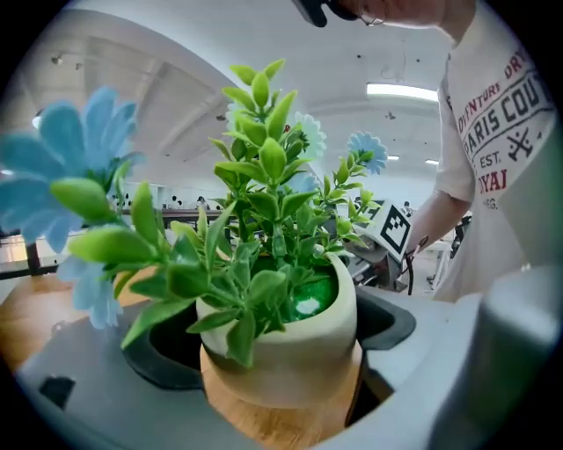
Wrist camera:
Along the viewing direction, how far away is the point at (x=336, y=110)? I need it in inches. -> 89
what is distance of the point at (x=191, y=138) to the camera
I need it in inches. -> 128
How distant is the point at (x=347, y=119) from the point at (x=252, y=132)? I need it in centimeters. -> 398
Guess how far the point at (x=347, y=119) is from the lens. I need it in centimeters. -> 257
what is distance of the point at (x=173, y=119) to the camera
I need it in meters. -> 2.35
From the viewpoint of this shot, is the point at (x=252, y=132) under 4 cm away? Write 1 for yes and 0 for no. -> 0
